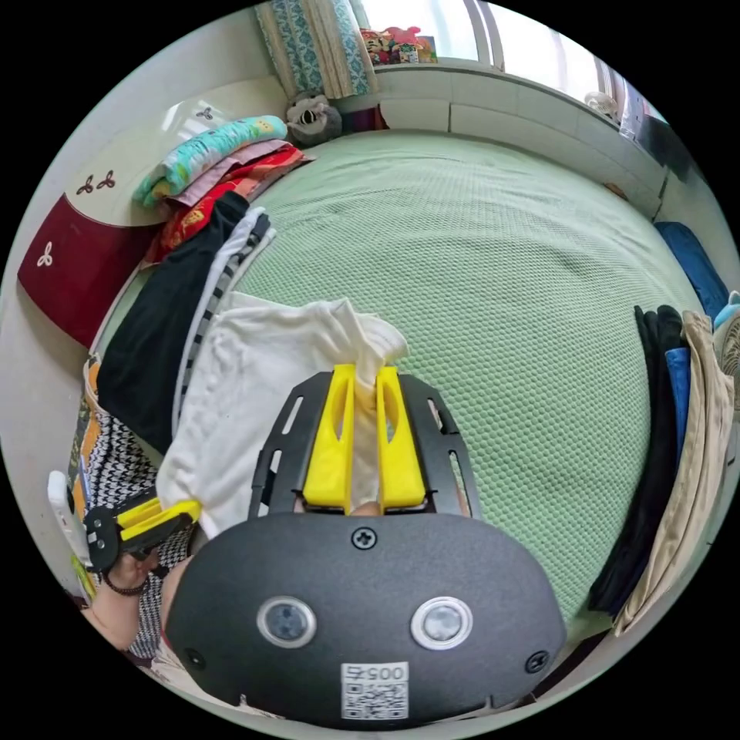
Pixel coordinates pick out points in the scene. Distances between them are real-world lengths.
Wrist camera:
From the spot at (211, 240) to the spot at (522, 399) it is 466 mm.
From the spot at (381, 271) to the spot at (467, 329) it is 138 mm.
From the spot at (408, 212) to the spot at (553, 326) it is 303 mm.
The spot at (381, 271) sits 274 mm from the camera.
